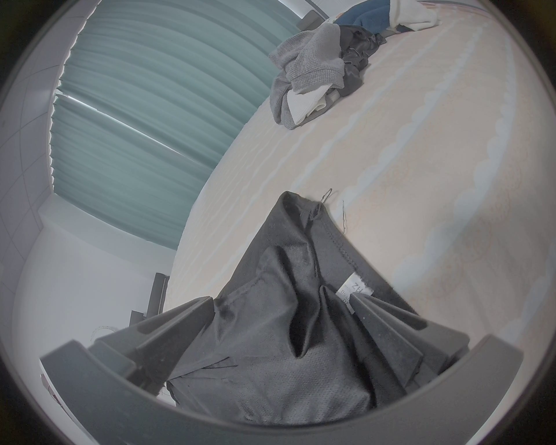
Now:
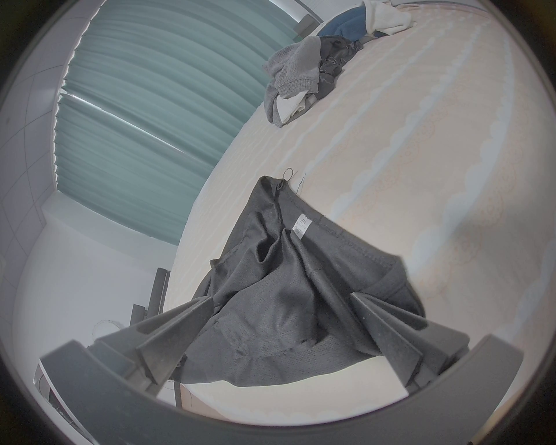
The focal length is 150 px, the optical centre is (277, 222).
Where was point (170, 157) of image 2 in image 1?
[167, 159]
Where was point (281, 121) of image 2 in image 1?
[294, 122]
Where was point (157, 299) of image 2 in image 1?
[156, 304]
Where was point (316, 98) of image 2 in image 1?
[339, 95]
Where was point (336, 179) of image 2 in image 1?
[398, 224]
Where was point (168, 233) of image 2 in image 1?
[166, 237]
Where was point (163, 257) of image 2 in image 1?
[161, 261]
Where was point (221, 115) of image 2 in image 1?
[221, 115]
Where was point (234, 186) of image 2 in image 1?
[235, 198]
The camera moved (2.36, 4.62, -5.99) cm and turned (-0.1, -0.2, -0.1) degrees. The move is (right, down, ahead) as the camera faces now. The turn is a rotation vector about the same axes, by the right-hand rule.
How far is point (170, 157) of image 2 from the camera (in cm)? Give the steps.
Match in image 1: (167, 159)
Lens distortion: too large to triangulate
Estimated depth: about 134.3 cm
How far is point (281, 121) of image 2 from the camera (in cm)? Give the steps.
Match in image 1: (294, 122)
Lens distortion: too large to triangulate
Estimated depth: about 30.3 cm
